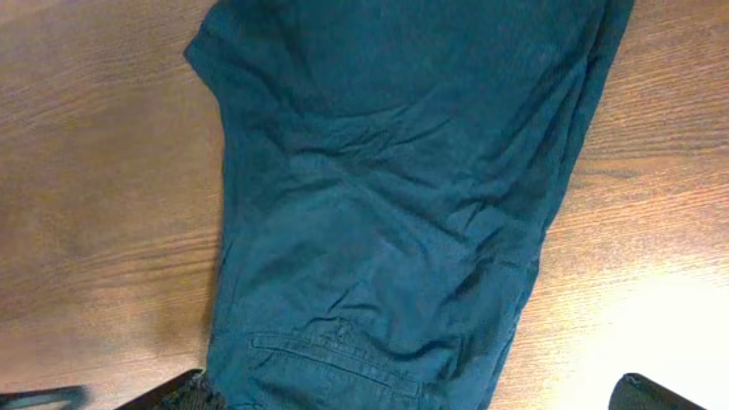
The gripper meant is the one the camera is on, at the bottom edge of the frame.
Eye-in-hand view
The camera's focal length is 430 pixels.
Q1. Does the hand's line of travel pass the navy garment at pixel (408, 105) at a distance of 5 cm or less?
(1) No
(2) Yes
A1. 2

Q2. How far in front of the end effector tip, along its axis, is the navy garment?
(1) 28.5 cm
(2) 15.7 cm
A2. 1

